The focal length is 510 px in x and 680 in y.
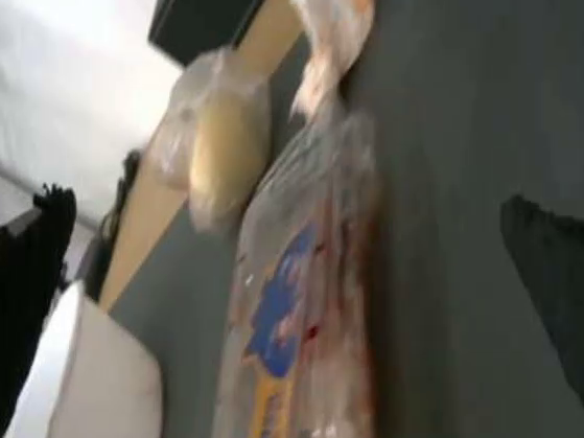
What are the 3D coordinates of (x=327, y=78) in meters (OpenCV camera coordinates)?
(0.022, -0.067, 0.326)

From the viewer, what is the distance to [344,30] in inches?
13.12

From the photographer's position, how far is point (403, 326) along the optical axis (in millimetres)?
224

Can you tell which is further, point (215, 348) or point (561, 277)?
point (215, 348)

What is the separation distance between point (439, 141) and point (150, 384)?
0.290 meters

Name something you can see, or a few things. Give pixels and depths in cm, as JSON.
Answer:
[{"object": "tray", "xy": [101, 427], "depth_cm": 36.4}]

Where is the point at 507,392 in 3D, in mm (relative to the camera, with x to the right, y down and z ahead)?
(71, 43, 176)

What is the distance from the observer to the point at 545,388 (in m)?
0.167

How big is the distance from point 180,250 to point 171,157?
14.5 centimetres

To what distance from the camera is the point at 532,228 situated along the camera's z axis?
0.114m

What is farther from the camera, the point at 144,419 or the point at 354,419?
the point at 144,419

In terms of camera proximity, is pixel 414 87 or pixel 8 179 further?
pixel 8 179

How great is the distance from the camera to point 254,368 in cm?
25.5

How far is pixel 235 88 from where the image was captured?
1.282ft

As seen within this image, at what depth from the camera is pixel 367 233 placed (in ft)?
0.852

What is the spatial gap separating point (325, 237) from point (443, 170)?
58 millimetres

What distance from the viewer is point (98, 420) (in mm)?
362

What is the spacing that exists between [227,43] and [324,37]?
283mm
